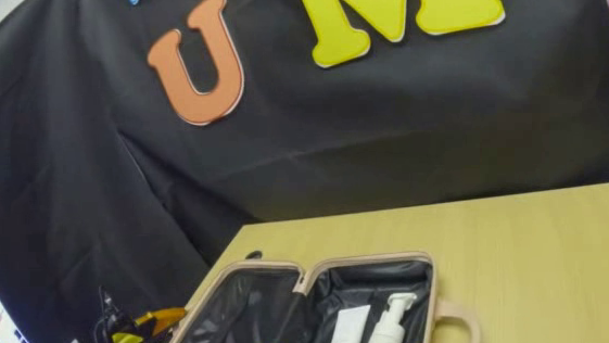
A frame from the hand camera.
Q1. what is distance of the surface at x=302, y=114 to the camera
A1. Roughly 752 mm from the viewpoint.

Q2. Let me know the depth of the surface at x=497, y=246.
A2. Roughly 535 mm from the viewpoint.

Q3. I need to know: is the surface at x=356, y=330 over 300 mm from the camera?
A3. yes

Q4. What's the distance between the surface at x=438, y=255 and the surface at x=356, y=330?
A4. Somewhere around 227 mm.

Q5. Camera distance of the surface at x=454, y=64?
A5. Its depth is about 590 mm.

